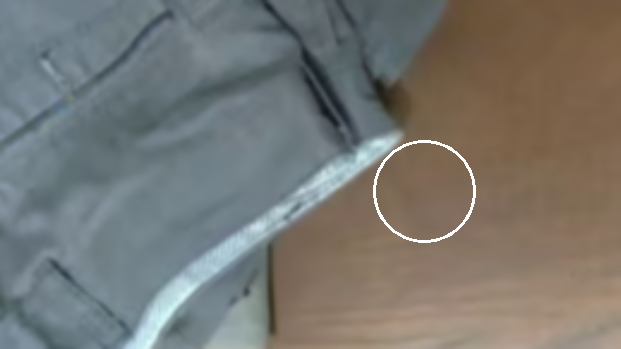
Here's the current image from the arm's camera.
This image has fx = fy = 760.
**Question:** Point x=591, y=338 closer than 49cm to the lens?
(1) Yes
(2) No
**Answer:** 1

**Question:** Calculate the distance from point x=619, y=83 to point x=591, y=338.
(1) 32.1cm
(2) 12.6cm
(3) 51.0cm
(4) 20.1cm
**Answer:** 2

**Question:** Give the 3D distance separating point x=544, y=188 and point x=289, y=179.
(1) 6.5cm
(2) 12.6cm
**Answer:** 2

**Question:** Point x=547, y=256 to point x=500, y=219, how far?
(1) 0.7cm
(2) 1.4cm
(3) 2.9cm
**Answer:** 3

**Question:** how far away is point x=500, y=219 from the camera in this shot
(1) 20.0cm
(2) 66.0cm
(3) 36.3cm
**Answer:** 3

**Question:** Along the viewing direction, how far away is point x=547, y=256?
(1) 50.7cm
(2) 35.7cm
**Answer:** 2

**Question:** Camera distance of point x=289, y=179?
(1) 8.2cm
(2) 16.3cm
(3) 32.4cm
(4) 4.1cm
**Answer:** 3

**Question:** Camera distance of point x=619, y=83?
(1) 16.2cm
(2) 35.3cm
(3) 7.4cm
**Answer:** 2

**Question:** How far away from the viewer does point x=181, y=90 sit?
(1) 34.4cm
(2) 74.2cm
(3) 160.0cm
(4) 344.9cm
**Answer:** 1

